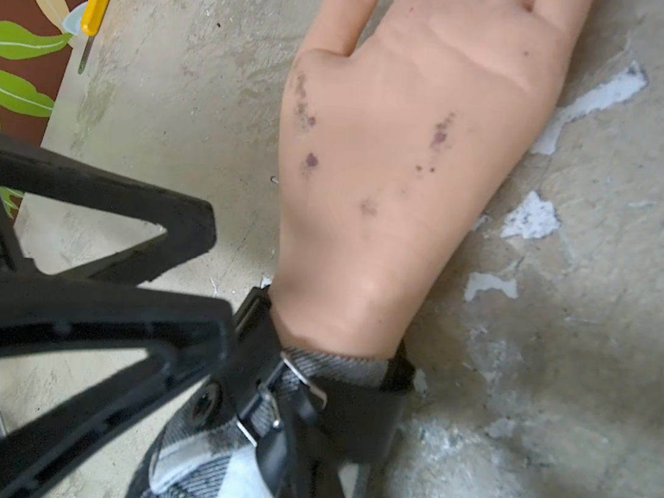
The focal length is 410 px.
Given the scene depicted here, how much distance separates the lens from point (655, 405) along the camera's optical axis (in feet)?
0.348

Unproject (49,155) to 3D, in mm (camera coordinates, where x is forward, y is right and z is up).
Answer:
(112, -81, 25)

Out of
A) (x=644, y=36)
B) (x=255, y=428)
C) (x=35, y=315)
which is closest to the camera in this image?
(x=35, y=315)

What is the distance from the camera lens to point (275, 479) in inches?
3.97

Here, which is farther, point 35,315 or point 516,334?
point 516,334

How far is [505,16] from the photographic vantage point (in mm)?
112

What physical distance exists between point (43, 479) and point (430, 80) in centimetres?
12.7

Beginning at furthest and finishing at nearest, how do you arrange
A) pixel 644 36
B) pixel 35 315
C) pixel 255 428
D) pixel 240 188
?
1. pixel 240 188
2. pixel 644 36
3. pixel 255 428
4. pixel 35 315

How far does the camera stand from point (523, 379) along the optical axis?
12.4 centimetres

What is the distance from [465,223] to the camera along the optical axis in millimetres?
117

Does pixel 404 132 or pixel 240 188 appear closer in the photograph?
pixel 404 132

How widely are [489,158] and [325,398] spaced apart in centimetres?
7.3

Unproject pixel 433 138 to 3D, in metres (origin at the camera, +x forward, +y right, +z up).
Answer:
(0.110, 0.026, 0.027)

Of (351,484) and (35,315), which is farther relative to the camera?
(351,484)

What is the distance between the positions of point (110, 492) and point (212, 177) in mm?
189

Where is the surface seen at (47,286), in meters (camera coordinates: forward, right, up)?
(0.070, -0.051, -0.006)

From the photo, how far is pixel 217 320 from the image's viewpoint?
0.279 ft

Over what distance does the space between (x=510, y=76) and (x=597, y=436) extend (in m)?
0.090

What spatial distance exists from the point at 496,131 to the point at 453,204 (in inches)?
0.80

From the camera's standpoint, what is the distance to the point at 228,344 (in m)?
0.090

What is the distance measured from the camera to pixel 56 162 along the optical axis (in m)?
0.109

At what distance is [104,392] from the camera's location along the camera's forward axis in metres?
0.085

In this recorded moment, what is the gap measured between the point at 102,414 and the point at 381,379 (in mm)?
71
